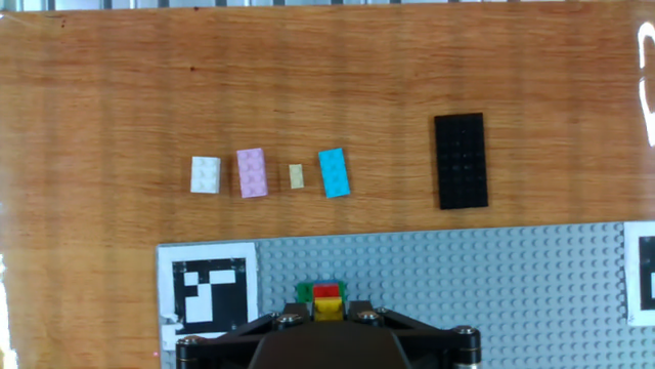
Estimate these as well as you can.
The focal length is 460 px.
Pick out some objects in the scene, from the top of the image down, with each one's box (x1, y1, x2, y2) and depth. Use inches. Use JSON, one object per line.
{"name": "blue lego brick", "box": [318, 148, 350, 198], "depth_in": 12.3}
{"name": "pink lego brick", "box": [237, 149, 268, 198], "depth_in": 12.0}
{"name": "white lego brick", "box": [190, 157, 221, 194], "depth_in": 12.1}
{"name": "white lego brick", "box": [290, 164, 304, 189], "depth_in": 12.1}
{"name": "gray lego baseplate", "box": [249, 222, 655, 369], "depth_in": 12.5}
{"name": "black and white marker", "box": [158, 243, 258, 351], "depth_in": 12.4}
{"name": "red lego brick", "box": [313, 283, 341, 299], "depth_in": 11.2}
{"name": "green lego brick", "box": [296, 283, 313, 303], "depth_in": 12.3}

